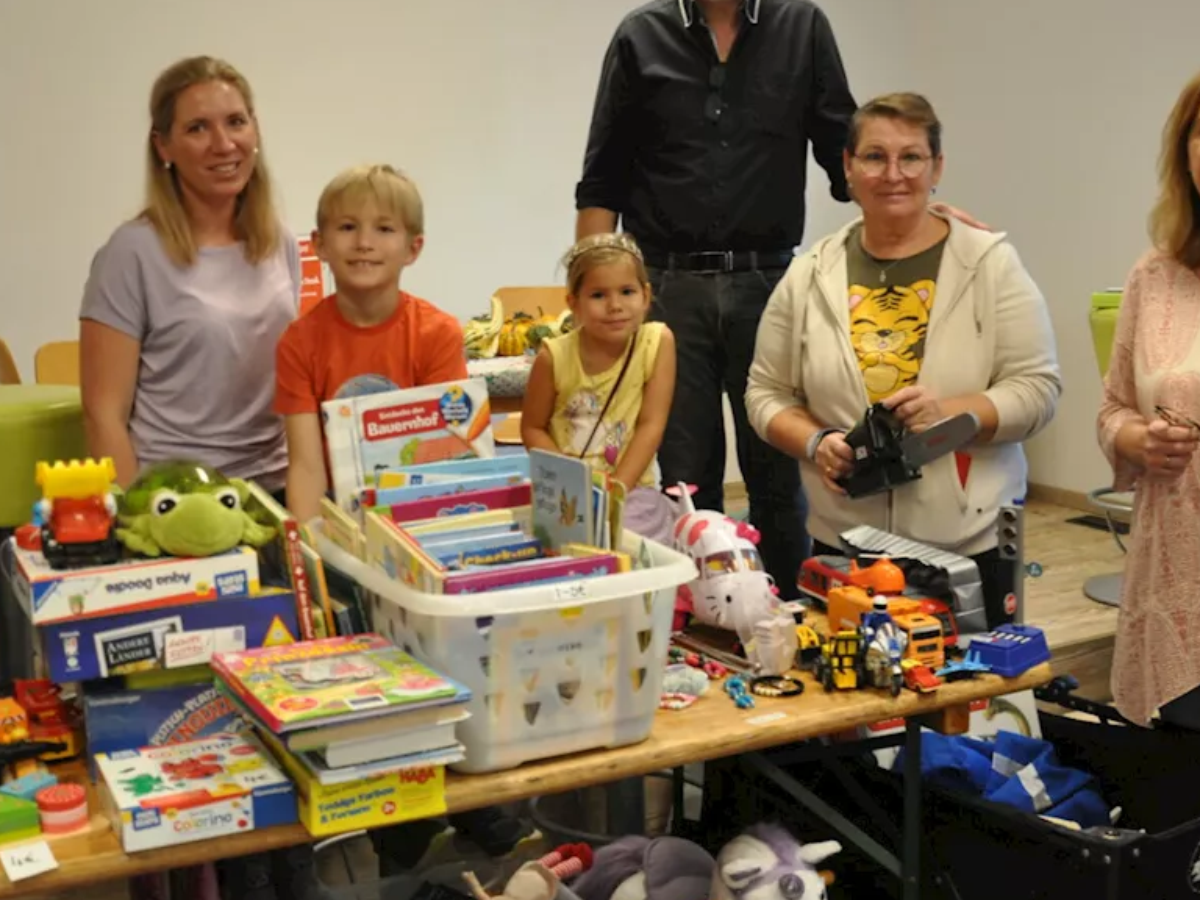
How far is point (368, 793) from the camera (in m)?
1.651
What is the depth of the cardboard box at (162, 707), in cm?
177.3
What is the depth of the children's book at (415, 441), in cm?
216.6
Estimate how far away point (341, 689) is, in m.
1.659
